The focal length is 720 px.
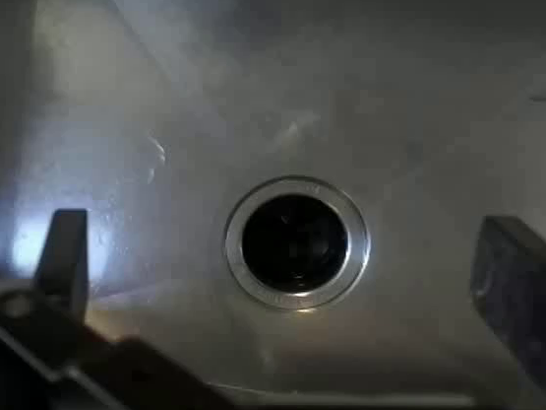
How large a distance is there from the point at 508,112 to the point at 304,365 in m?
0.12

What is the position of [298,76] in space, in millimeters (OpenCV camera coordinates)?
(9, -46, 260)

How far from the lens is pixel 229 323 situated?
28.5 centimetres

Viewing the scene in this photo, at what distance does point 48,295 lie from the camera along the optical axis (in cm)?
12.0

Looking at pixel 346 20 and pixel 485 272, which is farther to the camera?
pixel 346 20

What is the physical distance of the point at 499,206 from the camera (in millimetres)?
278

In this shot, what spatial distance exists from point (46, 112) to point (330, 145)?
10.4 centimetres

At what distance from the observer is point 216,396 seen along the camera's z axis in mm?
91

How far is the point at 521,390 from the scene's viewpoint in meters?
0.30

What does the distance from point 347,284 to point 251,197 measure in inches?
1.95

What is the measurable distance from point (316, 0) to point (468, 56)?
5.6cm

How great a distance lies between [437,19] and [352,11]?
28mm

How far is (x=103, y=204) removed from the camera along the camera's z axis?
267mm

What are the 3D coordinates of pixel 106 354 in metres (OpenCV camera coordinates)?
(-0.022, 0.020, 0.095)

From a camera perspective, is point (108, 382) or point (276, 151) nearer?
point (108, 382)

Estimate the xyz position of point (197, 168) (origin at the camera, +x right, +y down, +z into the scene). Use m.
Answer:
(-0.028, -0.014, 0.267)

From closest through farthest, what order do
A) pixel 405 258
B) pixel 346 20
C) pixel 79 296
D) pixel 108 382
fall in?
pixel 108 382, pixel 79 296, pixel 346 20, pixel 405 258

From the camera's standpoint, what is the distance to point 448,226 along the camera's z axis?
27.9 cm

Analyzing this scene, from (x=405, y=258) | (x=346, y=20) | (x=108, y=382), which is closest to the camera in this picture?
(x=108, y=382)

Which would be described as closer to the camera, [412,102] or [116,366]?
[116,366]

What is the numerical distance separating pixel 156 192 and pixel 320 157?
0.201 ft

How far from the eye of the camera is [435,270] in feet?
0.93

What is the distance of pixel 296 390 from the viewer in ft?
0.96
